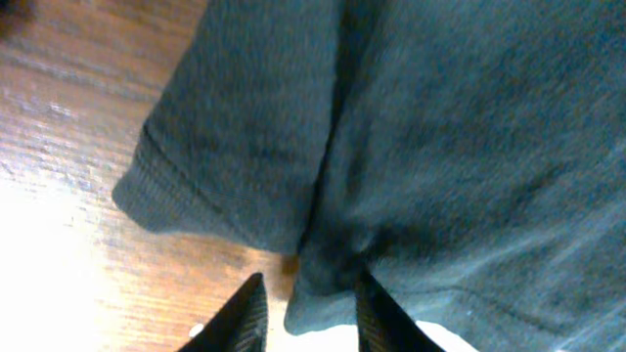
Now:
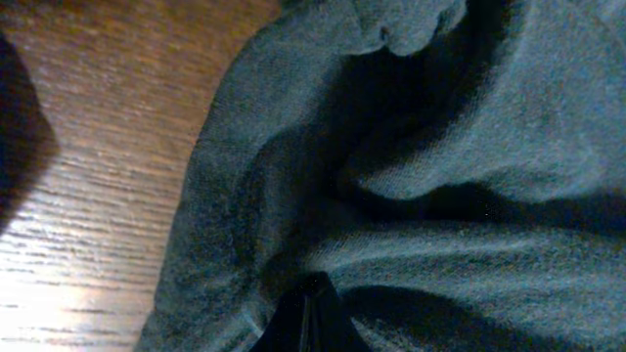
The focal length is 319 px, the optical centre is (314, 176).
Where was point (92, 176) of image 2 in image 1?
out of view
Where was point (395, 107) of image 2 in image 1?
out of view
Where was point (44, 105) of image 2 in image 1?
out of view
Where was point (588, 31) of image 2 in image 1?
out of view
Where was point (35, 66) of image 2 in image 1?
out of view
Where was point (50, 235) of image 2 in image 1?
out of view
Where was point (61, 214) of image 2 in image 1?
out of view
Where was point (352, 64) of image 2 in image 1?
out of view
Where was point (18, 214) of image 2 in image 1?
out of view
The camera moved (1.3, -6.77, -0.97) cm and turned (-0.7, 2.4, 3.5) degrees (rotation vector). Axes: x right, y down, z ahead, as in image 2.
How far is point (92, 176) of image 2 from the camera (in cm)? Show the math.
In image 1: out of view, so can't triangulate
Estimated depth ≈ 8.0 cm
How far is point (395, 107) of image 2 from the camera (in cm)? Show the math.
In image 1: out of view, so can't triangulate
Estimated depth ≈ 9.3 cm
